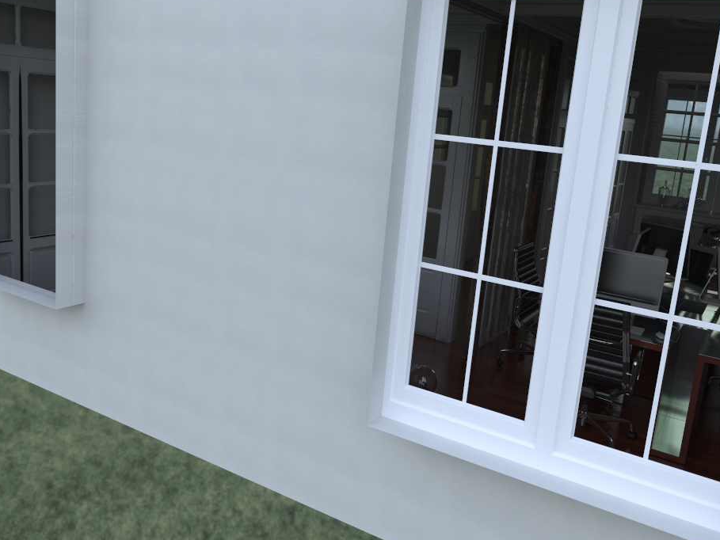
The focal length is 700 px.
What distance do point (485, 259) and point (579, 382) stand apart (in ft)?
10.4

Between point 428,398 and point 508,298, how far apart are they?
3.84 m

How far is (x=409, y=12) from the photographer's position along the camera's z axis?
2.71 metres

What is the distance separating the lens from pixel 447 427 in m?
3.04

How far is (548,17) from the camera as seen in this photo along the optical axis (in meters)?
5.84

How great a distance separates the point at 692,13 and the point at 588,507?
3.24m

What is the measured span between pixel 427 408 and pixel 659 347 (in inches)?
81.8

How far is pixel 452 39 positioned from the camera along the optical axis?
19.2ft

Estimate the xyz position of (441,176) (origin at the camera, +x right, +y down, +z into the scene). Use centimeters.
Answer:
(72, -82, 615)

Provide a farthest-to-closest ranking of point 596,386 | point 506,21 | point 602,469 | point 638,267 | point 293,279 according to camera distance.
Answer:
1. point 596,386
2. point 506,21
3. point 638,267
4. point 293,279
5. point 602,469

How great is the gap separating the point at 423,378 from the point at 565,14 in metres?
2.72

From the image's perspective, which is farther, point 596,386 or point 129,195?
point 596,386

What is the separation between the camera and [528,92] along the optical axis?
6.11 meters

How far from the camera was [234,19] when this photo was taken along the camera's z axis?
346 centimetres

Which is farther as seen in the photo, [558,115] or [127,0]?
[558,115]

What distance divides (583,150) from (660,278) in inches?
99.1

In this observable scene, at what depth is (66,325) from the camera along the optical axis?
454 cm

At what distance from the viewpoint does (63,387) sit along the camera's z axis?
15.3ft

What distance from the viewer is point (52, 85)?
239 inches

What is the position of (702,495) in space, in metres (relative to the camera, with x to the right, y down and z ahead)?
(1.23, 0.81, 2.55)

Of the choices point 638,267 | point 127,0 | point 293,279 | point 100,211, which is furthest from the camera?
point 638,267

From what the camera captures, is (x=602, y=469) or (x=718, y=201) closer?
(x=602, y=469)

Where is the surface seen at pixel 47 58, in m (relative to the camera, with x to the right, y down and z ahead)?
(-2.52, -1.71, 5.58)
